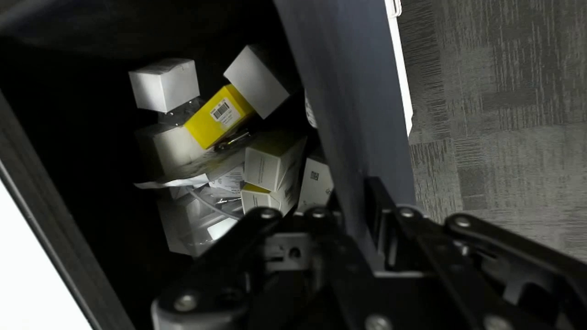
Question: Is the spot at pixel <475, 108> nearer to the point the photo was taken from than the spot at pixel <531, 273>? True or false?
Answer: false

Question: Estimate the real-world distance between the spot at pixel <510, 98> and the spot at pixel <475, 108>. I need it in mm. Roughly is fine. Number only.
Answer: 112

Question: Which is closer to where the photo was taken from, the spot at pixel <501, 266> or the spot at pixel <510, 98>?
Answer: spot at pixel <501, 266>

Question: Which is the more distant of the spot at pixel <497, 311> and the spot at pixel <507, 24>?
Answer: spot at pixel <507, 24>

